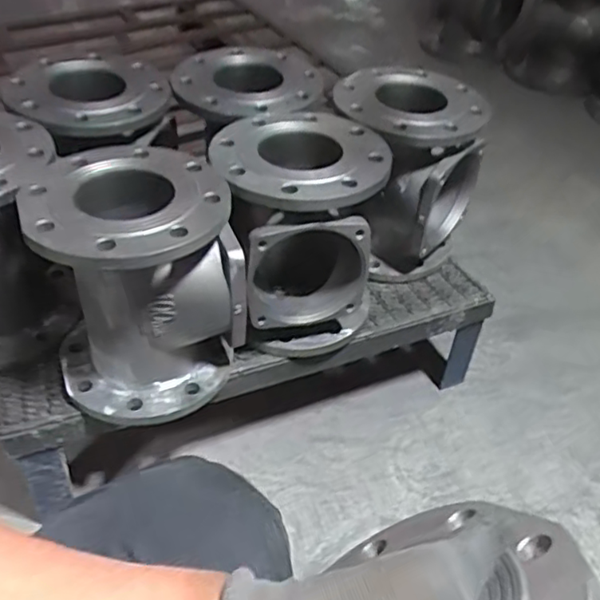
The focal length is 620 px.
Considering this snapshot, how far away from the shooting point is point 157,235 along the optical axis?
57.8 centimetres

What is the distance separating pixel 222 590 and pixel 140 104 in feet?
2.17

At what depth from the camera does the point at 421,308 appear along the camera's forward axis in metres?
0.90

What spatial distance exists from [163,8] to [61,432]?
1.43 metres

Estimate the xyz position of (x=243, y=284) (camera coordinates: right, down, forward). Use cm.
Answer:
(-6.1, -1.7, 67.4)

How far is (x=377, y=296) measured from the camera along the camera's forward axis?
923 mm

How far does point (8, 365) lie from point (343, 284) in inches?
17.19

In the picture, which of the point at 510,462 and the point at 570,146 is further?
the point at 570,146

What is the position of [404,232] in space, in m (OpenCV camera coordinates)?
(0.154, -0.100, 0.913)

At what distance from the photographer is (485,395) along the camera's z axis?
3.444 ft

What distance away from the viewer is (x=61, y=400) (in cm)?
74.6

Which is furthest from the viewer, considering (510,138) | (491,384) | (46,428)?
(510,138)

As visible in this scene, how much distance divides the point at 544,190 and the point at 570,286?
1.148 feet

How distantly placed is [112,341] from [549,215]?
1.10 m

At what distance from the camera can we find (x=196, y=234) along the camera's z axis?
59.6 cm

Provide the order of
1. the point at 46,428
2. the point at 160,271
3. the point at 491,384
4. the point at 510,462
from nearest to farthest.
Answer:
the point at 160,271 < the point at 46,428 < the point at 510,462 < the point at 491,384

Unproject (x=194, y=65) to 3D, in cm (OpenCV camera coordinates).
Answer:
(-14.7, -32.5, 85.8)

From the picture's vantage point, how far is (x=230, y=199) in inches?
26.34

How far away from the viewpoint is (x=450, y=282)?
37.22 inches

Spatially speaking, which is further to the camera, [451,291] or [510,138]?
[510,138]

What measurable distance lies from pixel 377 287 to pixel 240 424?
313 mm

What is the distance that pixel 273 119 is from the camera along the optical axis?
0.81 metres

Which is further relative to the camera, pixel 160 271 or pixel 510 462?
pixel 510 462
